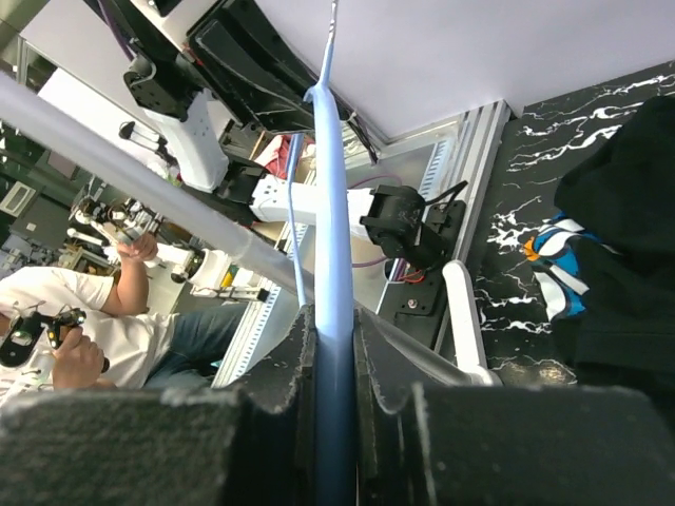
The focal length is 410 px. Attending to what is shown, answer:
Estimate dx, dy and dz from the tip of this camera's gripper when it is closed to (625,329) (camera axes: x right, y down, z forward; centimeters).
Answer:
(20.2, 3.1, 13.8)

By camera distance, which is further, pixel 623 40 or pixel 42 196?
pixel 42 196

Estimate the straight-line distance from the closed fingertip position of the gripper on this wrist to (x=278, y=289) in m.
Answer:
0.826

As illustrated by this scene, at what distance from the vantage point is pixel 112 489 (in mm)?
29

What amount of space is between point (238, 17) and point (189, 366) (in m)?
1.200

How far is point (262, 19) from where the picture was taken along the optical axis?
32.1 cm

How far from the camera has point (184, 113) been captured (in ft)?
1.529

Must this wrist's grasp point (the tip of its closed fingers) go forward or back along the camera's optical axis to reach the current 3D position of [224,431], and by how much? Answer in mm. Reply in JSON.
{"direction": "back", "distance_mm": 113}

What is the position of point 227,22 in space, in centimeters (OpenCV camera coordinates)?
(-8.9, -18.3, 31.8)

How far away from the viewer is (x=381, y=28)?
0.689 meters

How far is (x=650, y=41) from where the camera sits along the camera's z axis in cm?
53.7

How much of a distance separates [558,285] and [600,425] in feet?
1.603

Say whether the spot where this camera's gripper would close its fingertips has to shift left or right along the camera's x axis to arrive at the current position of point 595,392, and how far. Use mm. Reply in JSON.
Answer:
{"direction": "right", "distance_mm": 23}

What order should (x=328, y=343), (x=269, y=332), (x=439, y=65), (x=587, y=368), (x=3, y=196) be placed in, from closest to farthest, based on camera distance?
(x=328, y=343) → (x=587, y=368) → (x=439, y=65) → (x=269, y=332) → (x=3, y=196)

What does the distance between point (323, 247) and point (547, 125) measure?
62.4cm

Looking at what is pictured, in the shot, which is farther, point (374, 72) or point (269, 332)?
point (269, 332)

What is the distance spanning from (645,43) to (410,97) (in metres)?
0.376

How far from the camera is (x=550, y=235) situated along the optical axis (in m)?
0.419

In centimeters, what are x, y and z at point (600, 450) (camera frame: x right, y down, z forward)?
(1.9, 1.5, 3.1)

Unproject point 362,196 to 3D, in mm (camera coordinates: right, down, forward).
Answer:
(29, -87, 589)

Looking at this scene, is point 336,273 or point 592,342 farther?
point 592,342

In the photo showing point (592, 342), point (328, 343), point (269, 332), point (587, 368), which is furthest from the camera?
point (269, 332)

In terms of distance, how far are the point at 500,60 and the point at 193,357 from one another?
1.180 metres

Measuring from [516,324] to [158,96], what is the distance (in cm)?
48.6

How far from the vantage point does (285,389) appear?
7.4cm

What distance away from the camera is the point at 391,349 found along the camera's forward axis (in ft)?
0.324

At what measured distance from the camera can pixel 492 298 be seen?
1.799ft
